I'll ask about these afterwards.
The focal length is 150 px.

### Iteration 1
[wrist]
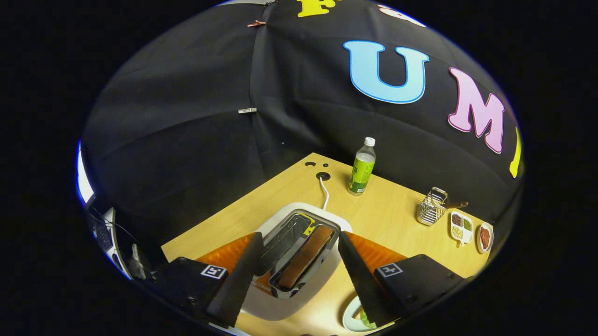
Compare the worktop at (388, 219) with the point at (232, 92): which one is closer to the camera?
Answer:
the worktop at (388, 219)
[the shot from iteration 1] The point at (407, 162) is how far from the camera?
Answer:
~20.4 inches
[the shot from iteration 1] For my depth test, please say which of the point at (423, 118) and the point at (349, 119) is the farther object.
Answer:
the point at (349, 119)

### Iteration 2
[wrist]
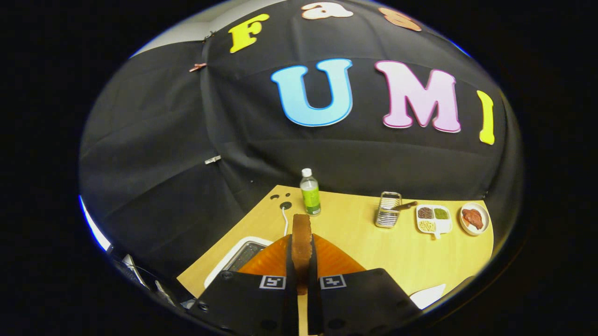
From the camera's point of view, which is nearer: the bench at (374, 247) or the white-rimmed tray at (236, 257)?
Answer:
the white-rimmed tray
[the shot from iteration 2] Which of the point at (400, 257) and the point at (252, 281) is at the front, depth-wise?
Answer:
the point at (252, 281)
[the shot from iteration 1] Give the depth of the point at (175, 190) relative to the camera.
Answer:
~19.5 inches
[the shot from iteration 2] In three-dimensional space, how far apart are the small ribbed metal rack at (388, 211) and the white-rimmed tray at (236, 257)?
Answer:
~17.4 inches
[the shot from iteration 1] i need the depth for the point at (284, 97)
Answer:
~26.4 inches
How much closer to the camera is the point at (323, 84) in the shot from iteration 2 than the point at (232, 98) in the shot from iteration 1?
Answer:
3.0 inches
